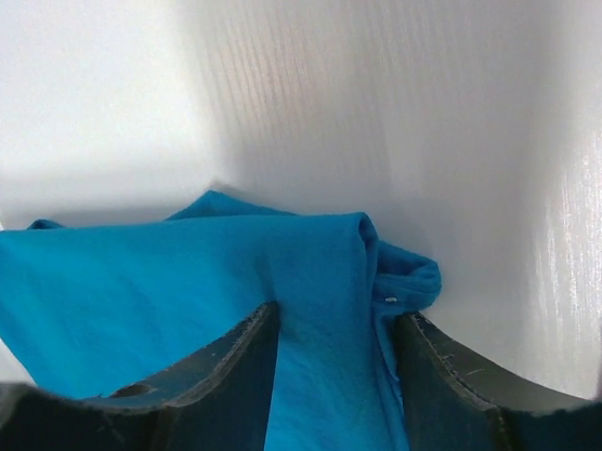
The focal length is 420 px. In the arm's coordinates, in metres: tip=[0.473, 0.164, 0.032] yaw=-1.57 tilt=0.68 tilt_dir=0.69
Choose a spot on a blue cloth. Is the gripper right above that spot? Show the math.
Blue cloth: at (96, 307)
Where the gripper would land: (334, 307)
Gap right in the picture ≈ -0.122 m
Gap up in the picture ≈ -0.024 m
Picture right, in the arm's axes = (cos(yaw), sin(yaw)) = (cos(-1.57), sin(-1.57)) = (0.001, -1.000)
Picture up, in the arm's axes = (-sin(yaw), cos(yaw)) = (1.000, 0.001)
Move = gap right × picture right + gap up × picture up = -0.122 × (0.001, -1.000) + (-0.024) × (1.000, 0.001) = (-0.024, 0.122) m
New position = tip + move = (0.473, 0.164) + (-0.024, 0.122) = (0.449, 0.286) m
Length of the move = √((-0.024)² + 0.122²) = 0.124 m
Lined up (within 0.02 m)? 0.124 ≥ 0.02, so no
